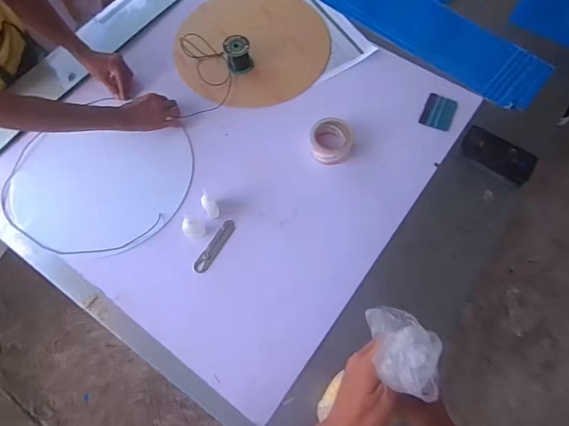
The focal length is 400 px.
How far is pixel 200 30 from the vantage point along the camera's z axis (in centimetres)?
109.8

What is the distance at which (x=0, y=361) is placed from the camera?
154.8cm

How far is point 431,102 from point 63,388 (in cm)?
159.3

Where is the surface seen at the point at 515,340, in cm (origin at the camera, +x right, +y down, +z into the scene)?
(83.0, 46.0, 143.7)

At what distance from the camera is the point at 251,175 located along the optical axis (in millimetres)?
902

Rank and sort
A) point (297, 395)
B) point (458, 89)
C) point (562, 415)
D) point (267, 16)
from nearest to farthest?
point (297, 395) < point (458, 89) < point (267, 16) < point (562, 415)

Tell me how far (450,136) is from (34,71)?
112.4cm

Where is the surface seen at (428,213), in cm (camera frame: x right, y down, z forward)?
(30.9, 0.1, 85.9)

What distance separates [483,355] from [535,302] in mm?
286

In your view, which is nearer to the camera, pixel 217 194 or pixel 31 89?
pixel 217 194

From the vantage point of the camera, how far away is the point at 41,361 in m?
1.536

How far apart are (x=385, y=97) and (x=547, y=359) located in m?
1.104

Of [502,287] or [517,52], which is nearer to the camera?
[517,52]

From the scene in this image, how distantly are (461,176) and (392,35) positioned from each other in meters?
0.489

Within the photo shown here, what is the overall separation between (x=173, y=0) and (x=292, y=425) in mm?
1164

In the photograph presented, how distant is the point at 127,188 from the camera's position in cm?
91.1

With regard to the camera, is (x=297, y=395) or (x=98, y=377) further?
(x=98, y=377)

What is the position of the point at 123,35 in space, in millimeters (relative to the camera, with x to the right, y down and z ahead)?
(-451, -497, 1114)

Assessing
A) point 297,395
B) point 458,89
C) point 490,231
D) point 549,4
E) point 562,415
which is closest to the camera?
point 297,395

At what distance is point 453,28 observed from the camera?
1.069 metres

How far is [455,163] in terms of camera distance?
90.9 centimetres

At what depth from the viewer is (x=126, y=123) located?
2.946 ft

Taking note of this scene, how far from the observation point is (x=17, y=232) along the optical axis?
898 millimetres
